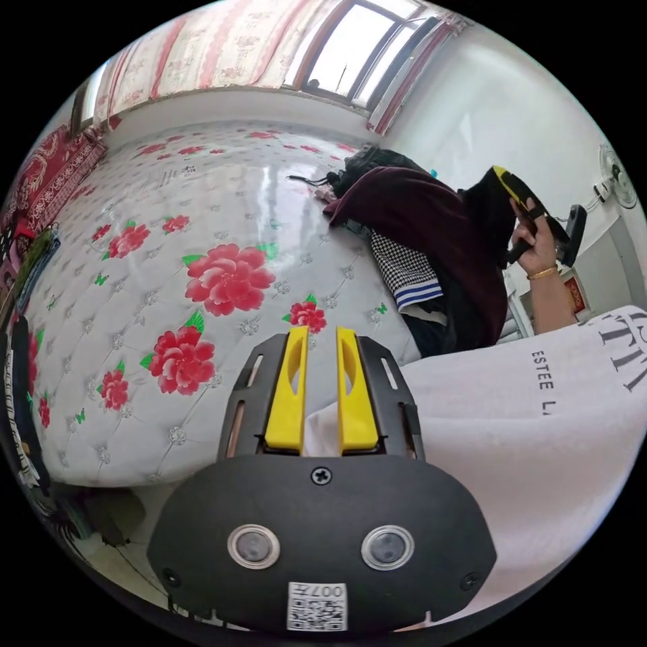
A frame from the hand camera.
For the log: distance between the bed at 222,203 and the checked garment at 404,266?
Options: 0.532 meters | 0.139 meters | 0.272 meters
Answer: 0.532 meters
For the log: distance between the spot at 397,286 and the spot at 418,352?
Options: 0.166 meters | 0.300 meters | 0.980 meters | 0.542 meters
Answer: 0.166 meters
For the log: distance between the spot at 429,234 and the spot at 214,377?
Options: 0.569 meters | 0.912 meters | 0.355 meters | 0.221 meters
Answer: 0.569 meters
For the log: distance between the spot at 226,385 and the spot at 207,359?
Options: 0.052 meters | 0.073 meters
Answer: 0.052 meters
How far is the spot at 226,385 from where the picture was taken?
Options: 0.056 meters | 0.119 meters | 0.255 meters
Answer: 0.255 meters
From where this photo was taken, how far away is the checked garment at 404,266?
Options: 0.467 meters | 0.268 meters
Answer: 0.467 meters
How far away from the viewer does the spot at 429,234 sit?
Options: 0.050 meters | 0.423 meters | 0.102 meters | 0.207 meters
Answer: 0.423 meters
